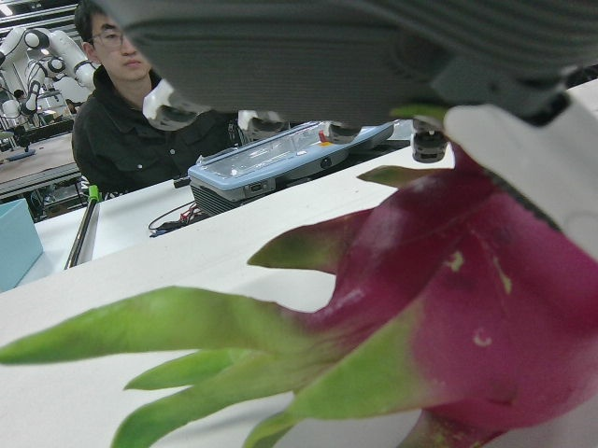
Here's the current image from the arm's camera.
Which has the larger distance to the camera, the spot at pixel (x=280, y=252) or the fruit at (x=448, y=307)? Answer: the spot at pixel (x=280, y=252)
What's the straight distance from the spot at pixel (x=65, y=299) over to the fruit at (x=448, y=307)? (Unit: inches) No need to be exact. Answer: 15 in
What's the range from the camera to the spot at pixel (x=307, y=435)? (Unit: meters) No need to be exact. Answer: 0.19 m
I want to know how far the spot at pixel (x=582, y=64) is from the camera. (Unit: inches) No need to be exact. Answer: 3 in
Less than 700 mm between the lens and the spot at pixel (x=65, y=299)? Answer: yes
